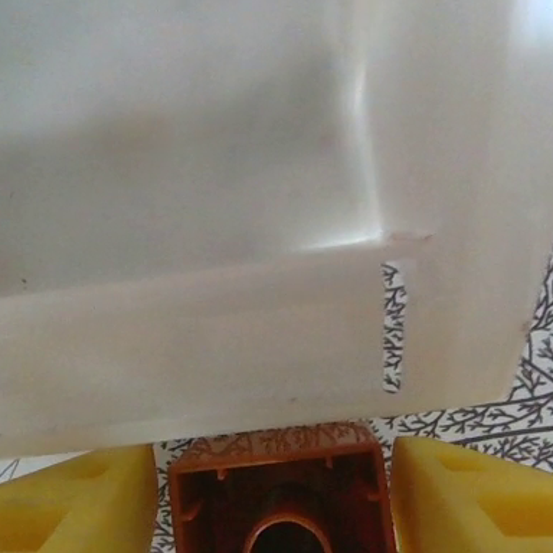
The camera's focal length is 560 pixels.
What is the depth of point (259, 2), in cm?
11.3
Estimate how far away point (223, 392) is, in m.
0.072
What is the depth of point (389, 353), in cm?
10.5
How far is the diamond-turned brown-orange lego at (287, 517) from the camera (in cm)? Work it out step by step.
Actual size ≈ 3.1 cm
Edge pixels: (175, 529), (388, 508)
Size in pixels = √((388 - 175)² + (529 - 508)²) = 214 px
Distance = focal length · actual size / size in pixels = 560 · 3.1 / 214 = 8.1 cm
